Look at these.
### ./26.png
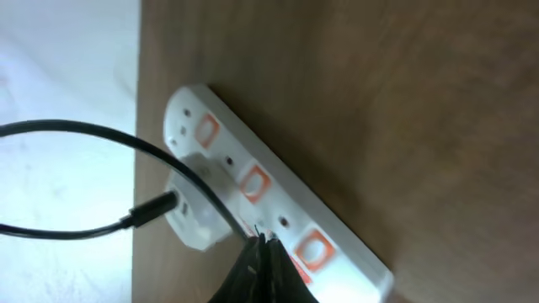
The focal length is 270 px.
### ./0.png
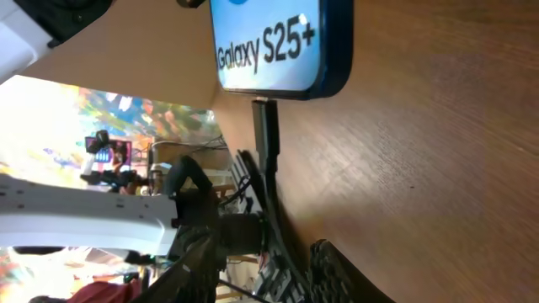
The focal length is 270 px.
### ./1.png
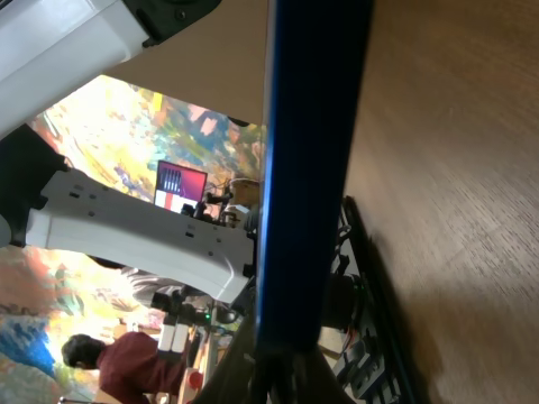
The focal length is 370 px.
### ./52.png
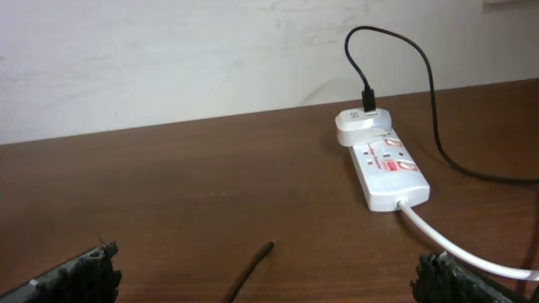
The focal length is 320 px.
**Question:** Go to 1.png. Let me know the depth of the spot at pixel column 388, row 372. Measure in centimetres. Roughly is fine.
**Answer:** approximately 6cm

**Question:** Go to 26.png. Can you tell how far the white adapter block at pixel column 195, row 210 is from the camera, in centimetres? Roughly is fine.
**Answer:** approximately 17cm

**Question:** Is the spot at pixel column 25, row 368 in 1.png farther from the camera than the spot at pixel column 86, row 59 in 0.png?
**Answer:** yes

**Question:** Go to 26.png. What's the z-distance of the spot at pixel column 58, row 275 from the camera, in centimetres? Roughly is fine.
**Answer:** approximately 47cm

